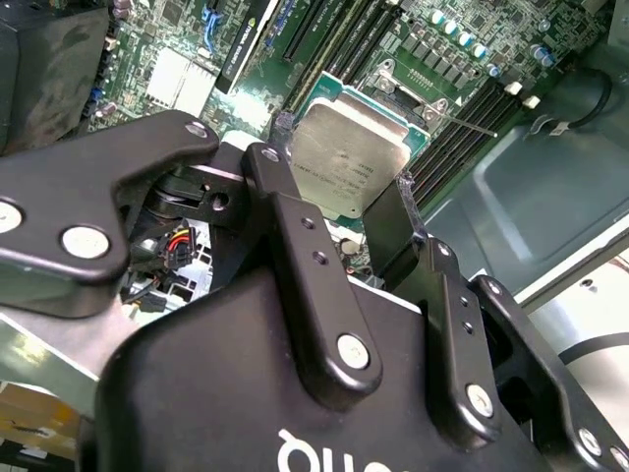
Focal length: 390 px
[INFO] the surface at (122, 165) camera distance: 8 cm.
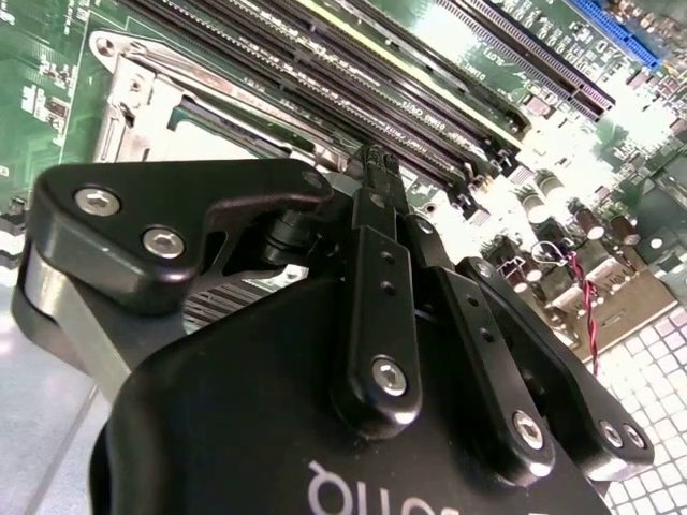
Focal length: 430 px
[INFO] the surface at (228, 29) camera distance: 13 cm.
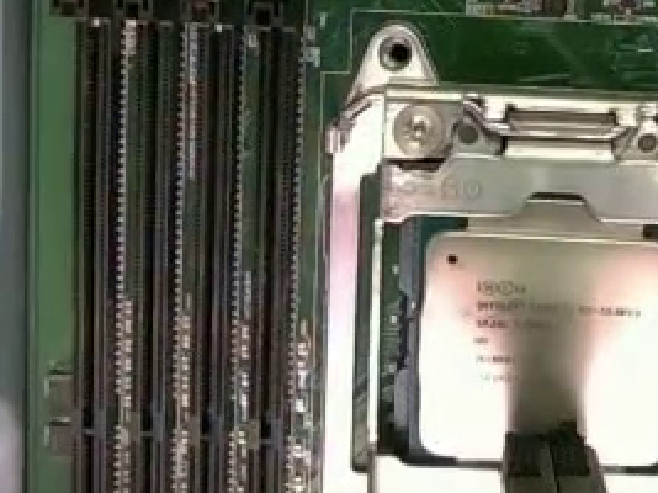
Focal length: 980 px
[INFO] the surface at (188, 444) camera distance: 18 cm.
